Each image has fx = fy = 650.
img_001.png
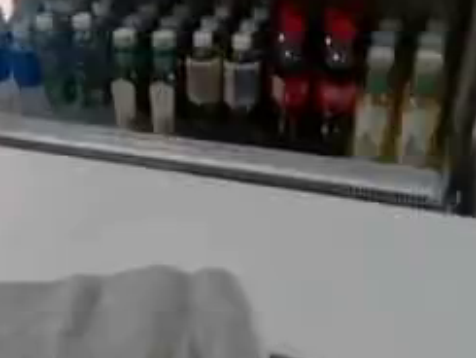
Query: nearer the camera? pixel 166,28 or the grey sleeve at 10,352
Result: the grey sleeve at 10,352
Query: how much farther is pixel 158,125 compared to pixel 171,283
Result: approximately 921mm
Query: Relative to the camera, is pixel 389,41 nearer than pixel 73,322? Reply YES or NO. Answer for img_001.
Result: NO
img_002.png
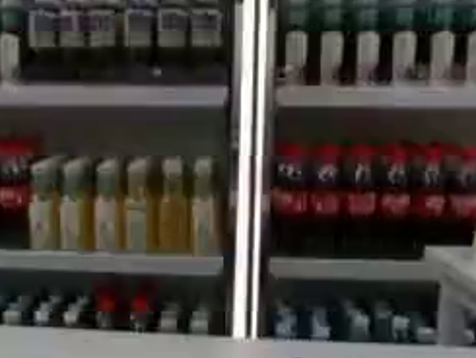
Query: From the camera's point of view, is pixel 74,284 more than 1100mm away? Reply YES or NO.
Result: YES
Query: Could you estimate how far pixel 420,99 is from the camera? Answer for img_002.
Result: approximately 1393mm
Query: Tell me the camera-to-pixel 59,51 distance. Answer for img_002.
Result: approximately 1420mm
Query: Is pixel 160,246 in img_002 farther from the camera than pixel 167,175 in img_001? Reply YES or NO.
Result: YES
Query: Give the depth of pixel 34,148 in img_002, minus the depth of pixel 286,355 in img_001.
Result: 1322mm
